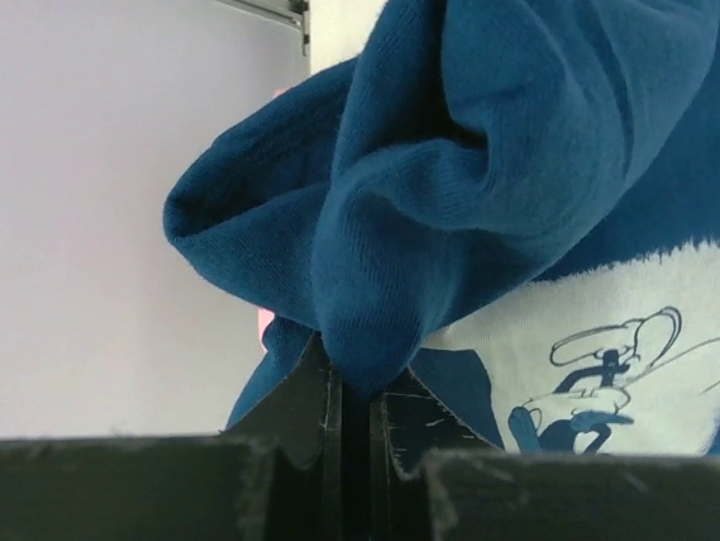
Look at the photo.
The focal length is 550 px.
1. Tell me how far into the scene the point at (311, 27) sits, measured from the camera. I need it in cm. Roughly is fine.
about 50cm
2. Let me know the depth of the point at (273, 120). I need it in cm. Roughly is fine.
about 12cm
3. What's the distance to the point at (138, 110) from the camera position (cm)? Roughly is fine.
about 44cm
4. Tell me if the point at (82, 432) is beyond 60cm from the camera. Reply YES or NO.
NO
